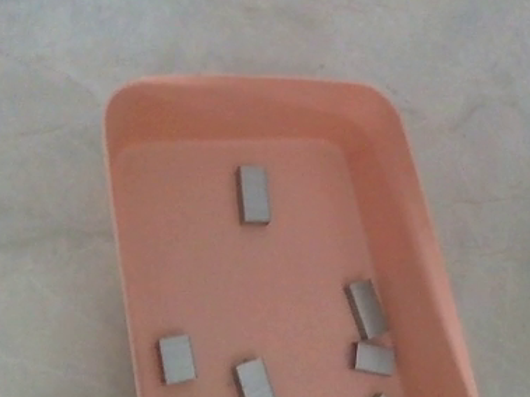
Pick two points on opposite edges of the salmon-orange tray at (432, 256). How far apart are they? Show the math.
Real span ≈ 13.6 cm
Edge pixels: (128, 336), (451, 291)
Span in the image = sqrt((451 - 128)^2 + (336 - 291)^2) = 326 px
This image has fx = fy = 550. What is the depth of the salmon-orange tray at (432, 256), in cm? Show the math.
Depth = focal length * real span / span in the image = 550 * 13.6 / 326 = 22.9 cm
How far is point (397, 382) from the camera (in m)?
0.259
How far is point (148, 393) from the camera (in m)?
0.213
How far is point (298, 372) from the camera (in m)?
0.241
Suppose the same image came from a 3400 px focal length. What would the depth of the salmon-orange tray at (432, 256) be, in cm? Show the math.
Depth = focal length * real span / span in the image = 3400 * 13.6 / 326 = 141.8 cm
